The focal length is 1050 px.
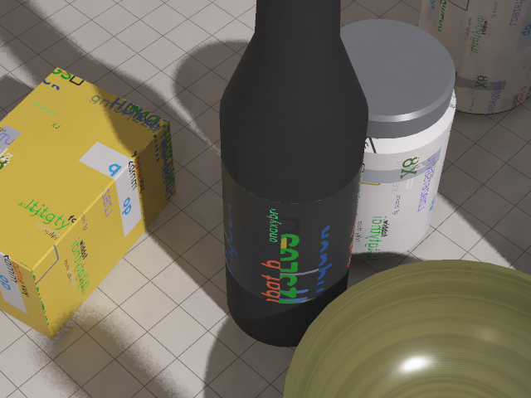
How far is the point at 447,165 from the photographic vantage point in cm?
58.6

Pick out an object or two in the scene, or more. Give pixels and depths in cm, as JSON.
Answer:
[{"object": "box", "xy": [75, 194], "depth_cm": 49.4}]

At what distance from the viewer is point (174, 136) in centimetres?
59.7

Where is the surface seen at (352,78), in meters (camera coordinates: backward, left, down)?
(-0.403, -0.033, -0.046)

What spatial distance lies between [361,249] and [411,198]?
4.3 centimetres

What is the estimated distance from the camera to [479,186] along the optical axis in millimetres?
576

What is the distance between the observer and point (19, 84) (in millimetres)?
621

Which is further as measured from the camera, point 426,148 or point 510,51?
point 510,51

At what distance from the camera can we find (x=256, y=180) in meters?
0.418

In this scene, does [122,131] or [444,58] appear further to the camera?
[122,131]

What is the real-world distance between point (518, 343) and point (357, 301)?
8.1cm

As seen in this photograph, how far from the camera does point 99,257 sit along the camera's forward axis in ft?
1.709

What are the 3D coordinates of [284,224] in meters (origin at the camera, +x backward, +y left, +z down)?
(-0.434, -0.008, 0.010)

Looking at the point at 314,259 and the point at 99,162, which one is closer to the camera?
the point at 314,259

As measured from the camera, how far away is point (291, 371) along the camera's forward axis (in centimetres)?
44.6

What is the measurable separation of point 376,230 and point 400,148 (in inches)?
2.36

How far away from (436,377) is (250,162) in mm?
158

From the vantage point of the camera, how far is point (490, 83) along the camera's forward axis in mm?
583
